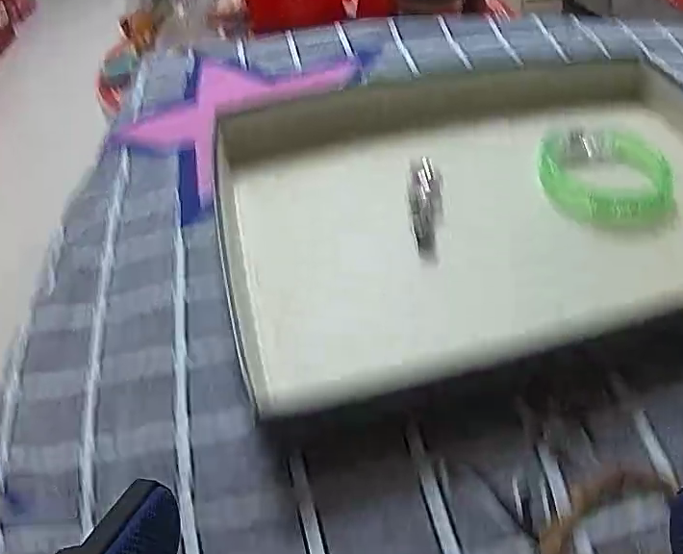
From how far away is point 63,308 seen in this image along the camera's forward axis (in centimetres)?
28.3

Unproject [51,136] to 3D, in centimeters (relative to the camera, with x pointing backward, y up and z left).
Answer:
(-165.4, 44.0, 90.8)

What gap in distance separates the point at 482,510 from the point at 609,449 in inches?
2.16

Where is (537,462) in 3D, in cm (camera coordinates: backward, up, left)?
(-19.8, -6.7, -7.0)

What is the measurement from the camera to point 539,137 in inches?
13.50

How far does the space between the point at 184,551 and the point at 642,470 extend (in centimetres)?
16.9

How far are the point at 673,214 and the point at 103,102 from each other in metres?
0.926

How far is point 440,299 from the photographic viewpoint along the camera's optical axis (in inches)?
10.14

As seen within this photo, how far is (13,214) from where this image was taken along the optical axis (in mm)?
1379

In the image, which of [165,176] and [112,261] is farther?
[165,176]

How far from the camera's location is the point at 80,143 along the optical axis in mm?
1589

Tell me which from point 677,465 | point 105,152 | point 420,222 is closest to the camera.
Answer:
point 677,465

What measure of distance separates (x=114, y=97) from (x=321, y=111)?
716 mm

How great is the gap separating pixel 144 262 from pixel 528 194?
0.205 m

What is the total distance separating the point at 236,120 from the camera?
1.109 feet

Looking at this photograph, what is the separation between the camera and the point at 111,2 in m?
2.652

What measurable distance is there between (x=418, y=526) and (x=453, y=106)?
0.850 feet

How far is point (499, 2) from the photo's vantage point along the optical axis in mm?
1072

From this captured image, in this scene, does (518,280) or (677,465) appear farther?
(518,280)

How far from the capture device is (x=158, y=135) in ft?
1.291

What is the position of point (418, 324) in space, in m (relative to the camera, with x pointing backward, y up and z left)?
(-0.249, -0.020, -0.033)

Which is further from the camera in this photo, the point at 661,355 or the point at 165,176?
the point at 165,176

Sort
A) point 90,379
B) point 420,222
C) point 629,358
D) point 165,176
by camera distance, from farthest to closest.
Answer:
point 165,176
point 420,222
point 90,379
point 629,358
